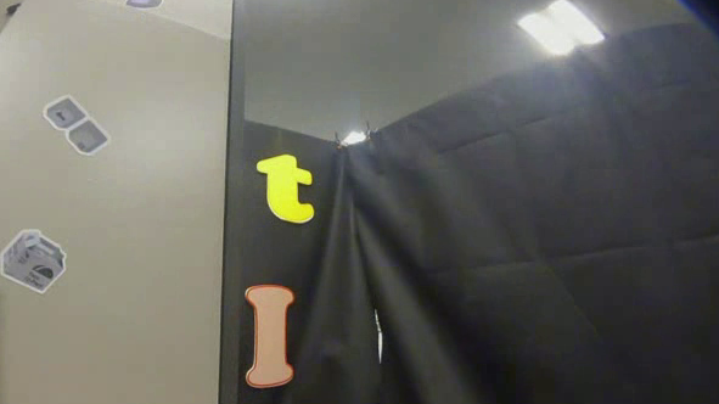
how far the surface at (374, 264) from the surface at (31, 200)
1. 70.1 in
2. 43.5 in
2. 43.5 in

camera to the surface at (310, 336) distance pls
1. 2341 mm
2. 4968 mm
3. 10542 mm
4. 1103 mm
4. 1103 mm

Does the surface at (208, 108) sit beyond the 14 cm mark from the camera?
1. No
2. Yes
2. Yes

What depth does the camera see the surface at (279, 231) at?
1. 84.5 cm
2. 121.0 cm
2. 121.0 cm

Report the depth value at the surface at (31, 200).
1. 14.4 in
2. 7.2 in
2. 7.2 in

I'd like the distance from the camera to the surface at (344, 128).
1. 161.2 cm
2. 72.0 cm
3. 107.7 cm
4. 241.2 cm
1. 161.2 cm

